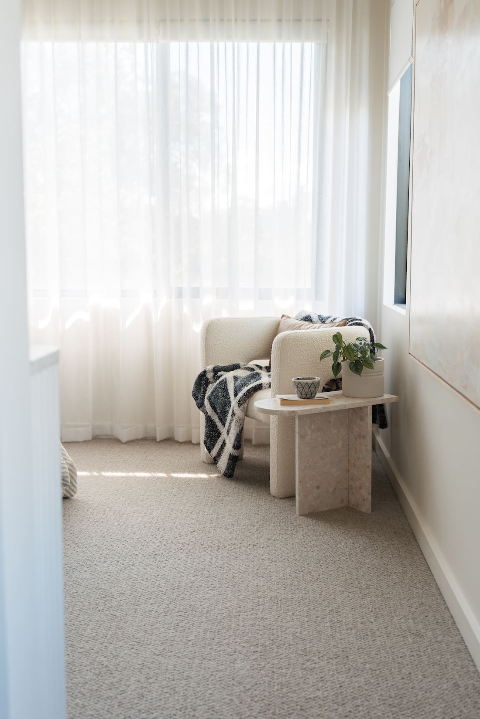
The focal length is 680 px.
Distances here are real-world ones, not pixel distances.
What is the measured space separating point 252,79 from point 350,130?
617mm

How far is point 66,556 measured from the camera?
242 cm

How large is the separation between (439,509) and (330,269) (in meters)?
1.92

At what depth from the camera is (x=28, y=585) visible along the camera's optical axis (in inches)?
46.5

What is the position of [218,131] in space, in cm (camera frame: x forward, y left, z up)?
(382, 12, 129)

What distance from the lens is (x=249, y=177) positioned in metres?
3.87

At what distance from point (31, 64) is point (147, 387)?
196cm

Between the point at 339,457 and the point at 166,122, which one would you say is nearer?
the point at 339,457

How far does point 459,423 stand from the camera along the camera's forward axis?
203cm

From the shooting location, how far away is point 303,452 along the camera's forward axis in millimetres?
2789

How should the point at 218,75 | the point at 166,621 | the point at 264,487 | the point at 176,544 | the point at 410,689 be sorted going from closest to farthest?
1. the point at 410,689
2. the point at 166,621
3. the point at 176,544
4. the point at 264,487
5. the point at 218,75

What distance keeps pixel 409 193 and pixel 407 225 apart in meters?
0.76

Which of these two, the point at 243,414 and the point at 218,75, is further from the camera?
the point at 218,75

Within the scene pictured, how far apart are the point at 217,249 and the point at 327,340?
1156mm

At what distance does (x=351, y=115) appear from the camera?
3.80m

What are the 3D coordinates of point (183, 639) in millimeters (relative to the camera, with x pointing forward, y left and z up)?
(1872, 155, -772)

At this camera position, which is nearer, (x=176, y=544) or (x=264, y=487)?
(x=176, y=544)

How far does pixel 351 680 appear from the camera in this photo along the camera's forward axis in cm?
168

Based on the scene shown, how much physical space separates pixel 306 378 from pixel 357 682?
52.7 inches

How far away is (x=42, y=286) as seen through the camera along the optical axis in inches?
158

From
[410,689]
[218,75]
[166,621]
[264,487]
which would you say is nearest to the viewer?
[410,689]

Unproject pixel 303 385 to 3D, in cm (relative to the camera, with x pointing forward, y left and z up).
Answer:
(277, -26, -11)

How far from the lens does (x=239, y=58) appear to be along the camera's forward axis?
3773 mm
